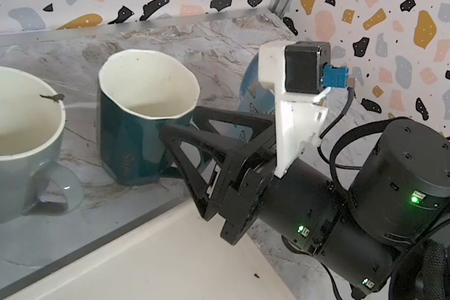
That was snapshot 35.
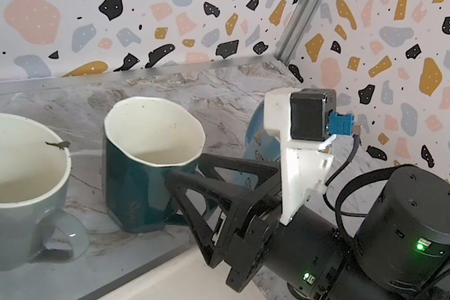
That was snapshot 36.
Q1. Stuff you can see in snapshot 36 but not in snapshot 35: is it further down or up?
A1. up

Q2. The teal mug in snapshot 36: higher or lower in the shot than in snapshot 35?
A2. lower

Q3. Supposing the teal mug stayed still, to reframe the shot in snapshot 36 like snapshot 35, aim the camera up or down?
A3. down

